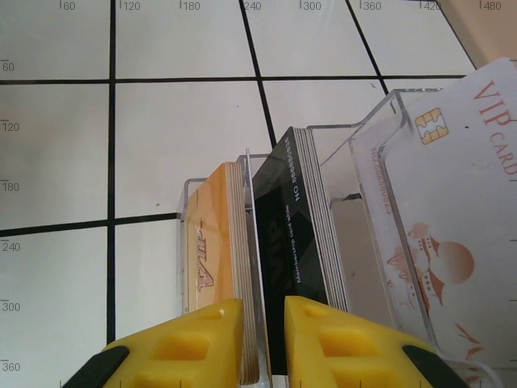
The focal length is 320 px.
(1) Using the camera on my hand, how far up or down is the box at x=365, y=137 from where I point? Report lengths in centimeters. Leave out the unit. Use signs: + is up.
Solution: +4.2
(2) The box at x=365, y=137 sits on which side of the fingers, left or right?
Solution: right
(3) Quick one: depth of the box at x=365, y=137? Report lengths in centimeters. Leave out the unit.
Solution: 10.8
